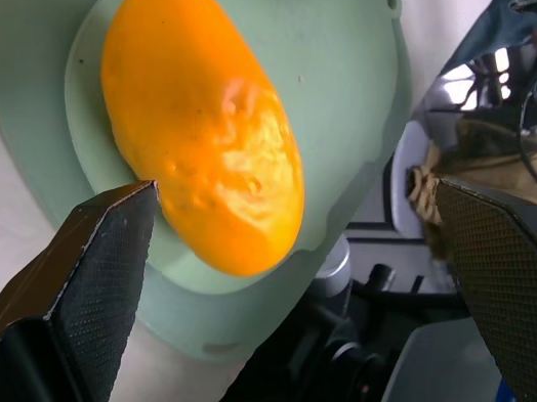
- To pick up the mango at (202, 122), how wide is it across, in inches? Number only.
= 2.2
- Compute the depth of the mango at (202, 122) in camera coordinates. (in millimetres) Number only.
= 118
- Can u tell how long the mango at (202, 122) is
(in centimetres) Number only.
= 10.2
